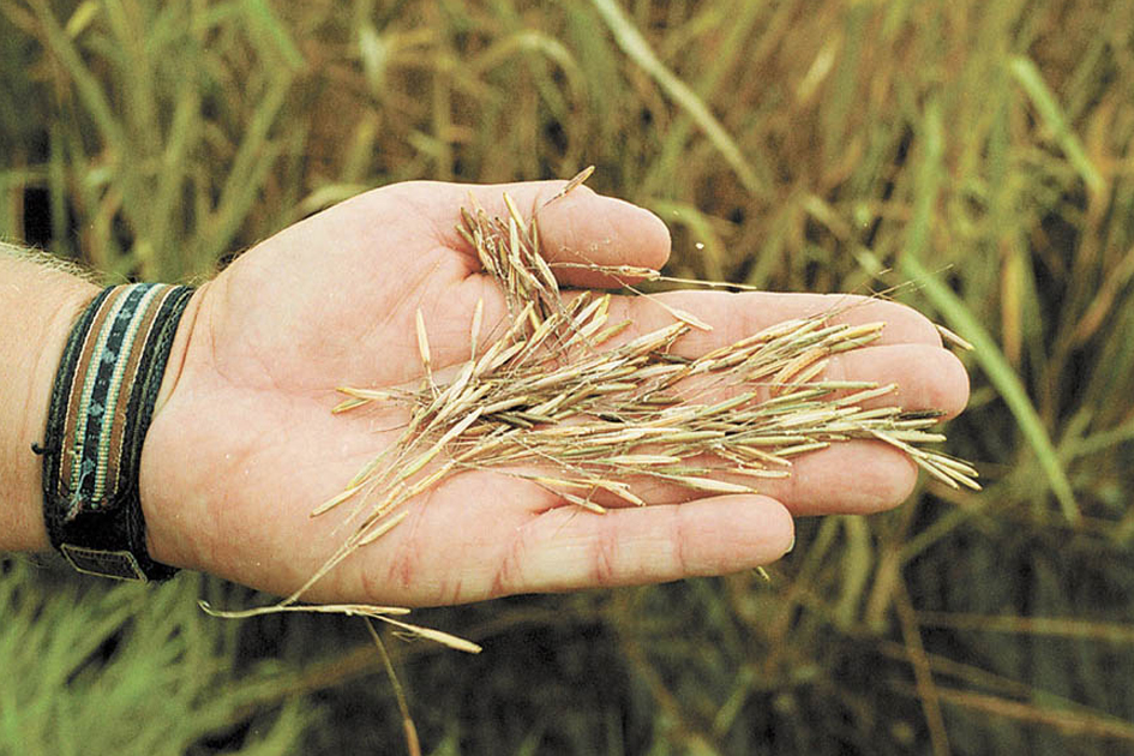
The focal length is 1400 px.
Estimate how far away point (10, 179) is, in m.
0.411
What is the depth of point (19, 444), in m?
0.333
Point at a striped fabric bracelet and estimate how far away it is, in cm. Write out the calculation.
Position in the image: (108, 430)
Edges: (87, 571), (127, 286)
Span in the image = √((127 − 87)² + (571 − 286)²) = 288 px
Real span ≈ 6.8 cm
Distance from the camera = focal length × real span / span in the image = 1400 × 6.8 / 288 = 33.1 cm
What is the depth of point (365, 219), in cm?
34.0
